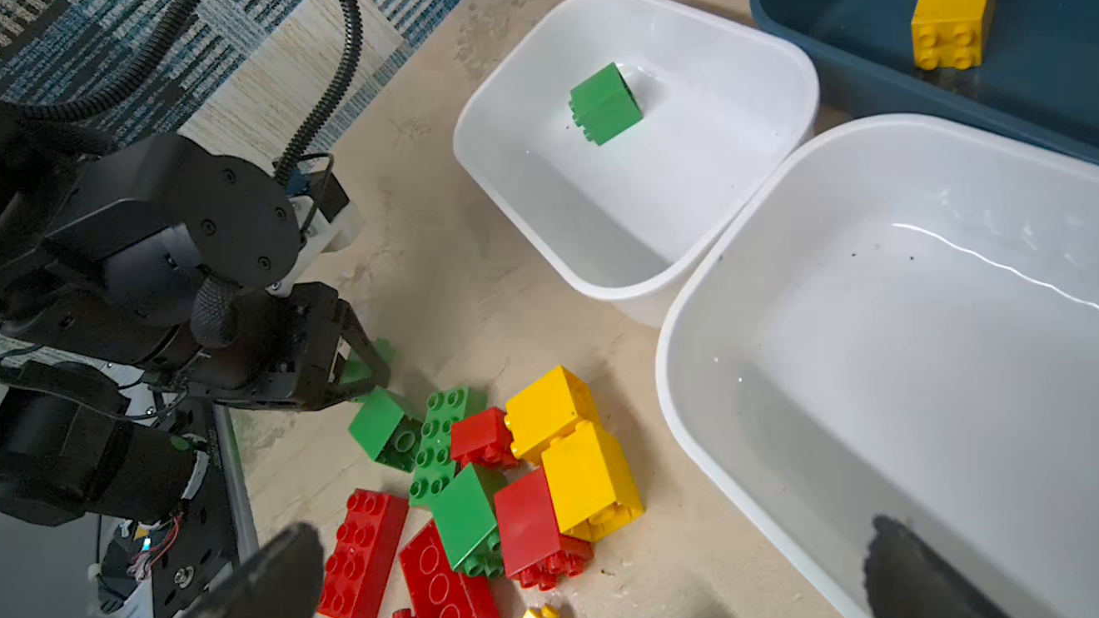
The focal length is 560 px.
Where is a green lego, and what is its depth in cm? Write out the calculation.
Pixel: (607, 112)
Opposite edges: (575, 123), (628, 90)
Span in pixels = sqrt((628 - 575)**2 + (123 - 90)**2) = 62 px
Real span ~ 4.4 cm
Depth = focal length * real span / span in pixels = 560 * 4.4 / 62 = 39.7 cm
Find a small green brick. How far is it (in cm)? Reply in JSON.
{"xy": [463, 508], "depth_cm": 29.7}
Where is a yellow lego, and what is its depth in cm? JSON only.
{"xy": [951, 18], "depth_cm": 29.0}
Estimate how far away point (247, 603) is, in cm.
7.6
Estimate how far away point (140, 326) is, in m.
0.267
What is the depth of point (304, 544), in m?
0.090
